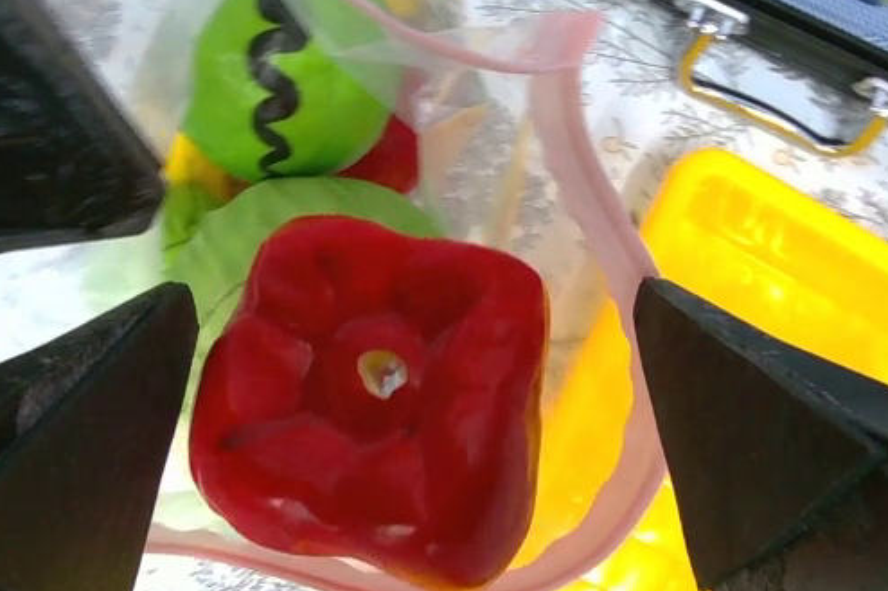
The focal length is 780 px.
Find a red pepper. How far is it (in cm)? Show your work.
Location: (369, 387)
Edges: (208, 356), (538, 438)
Apparent span = √((538 - 208)² + (438 - 356)²) = 340 px
Actual span ≈ 6.2 cm
Depth = focal length · actual span / apparent span = 780 · 6.2 / 340 = 14.2 cm
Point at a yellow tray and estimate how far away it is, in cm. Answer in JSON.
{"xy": [750, 243], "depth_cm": 36.5}
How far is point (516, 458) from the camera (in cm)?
13.4
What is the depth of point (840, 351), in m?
0.376
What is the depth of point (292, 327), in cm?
14.7
